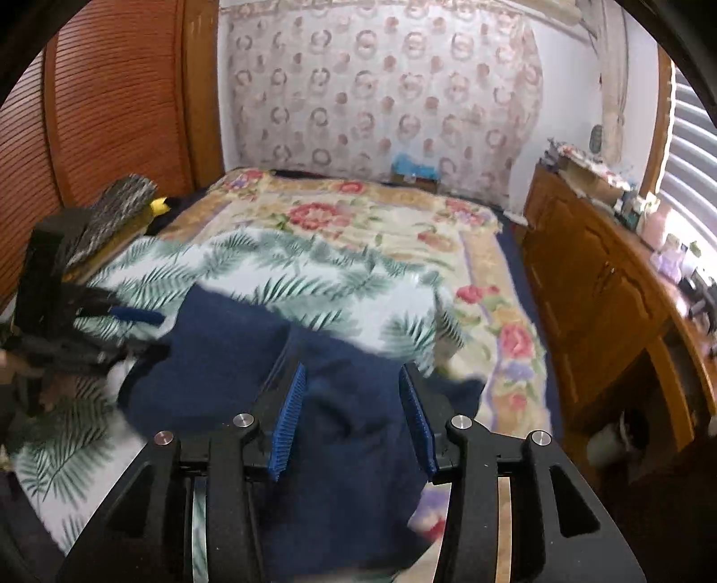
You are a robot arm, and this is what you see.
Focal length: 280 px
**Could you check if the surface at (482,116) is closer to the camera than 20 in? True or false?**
false

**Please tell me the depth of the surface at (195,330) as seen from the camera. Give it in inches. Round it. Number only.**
9

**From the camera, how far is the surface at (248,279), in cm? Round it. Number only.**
33

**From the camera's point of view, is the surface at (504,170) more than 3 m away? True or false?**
false

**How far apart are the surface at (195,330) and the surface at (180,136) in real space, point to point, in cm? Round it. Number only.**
133

